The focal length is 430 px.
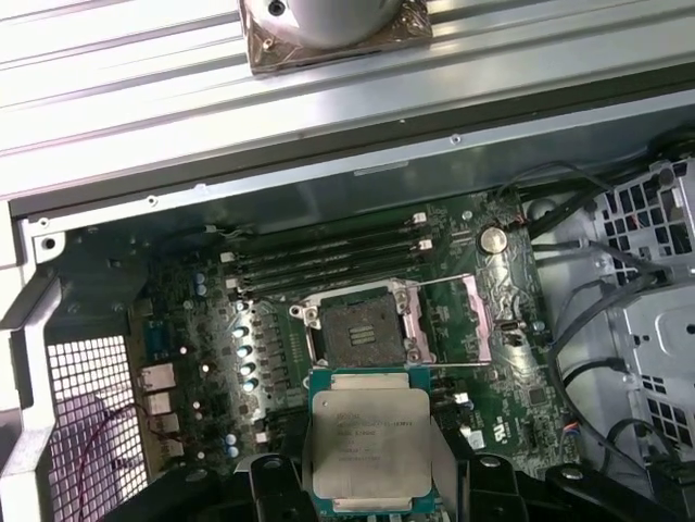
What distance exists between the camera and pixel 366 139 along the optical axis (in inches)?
7.48

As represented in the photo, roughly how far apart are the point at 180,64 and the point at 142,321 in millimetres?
226

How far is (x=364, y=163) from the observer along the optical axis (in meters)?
0.191

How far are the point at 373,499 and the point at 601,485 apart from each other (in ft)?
0.263

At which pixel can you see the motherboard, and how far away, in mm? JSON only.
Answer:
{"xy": [196, 325], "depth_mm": 335}

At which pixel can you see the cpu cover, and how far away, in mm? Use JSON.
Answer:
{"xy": [482, 337], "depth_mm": 329}

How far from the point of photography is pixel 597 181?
32.2 centimetres

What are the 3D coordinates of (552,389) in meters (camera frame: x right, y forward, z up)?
(0.158, 0.326, -0.094)

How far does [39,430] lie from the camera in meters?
0.197

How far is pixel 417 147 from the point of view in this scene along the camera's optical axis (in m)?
0.190

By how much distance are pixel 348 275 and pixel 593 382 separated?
0.212 m

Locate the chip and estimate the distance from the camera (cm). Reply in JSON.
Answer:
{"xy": [369, 435], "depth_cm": 15.5}

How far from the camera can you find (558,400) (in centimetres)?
32.5

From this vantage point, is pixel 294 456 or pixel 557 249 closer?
pixel 294 456

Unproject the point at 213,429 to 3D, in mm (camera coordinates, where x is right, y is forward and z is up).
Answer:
(-100, 325, -124)

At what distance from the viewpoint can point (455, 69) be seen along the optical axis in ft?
1.210

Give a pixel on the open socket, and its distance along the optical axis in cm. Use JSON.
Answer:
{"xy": [358, 325], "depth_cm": 32.9}

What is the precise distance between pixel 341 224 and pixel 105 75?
9.91 inches

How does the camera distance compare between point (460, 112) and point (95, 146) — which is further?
point (95, 146)

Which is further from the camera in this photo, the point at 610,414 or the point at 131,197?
the point at 610,414

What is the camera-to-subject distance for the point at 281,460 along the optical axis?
11.1cm
